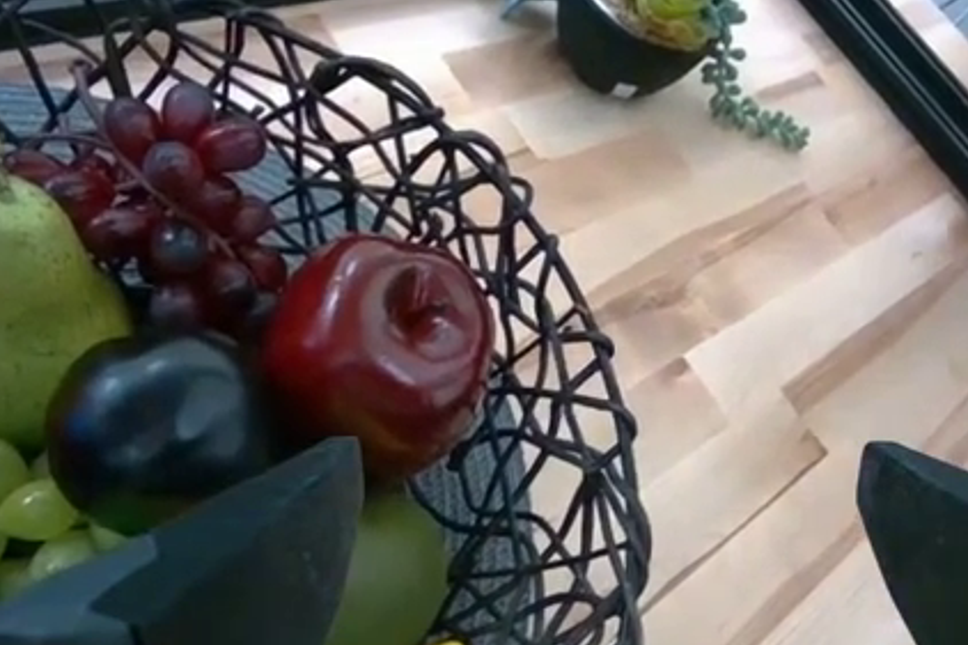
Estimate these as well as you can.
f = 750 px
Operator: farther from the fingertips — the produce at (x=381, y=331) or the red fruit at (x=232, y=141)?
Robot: red fruit
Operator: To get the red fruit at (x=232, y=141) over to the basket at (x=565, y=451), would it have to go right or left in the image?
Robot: right
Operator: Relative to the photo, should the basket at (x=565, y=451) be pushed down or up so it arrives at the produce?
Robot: up
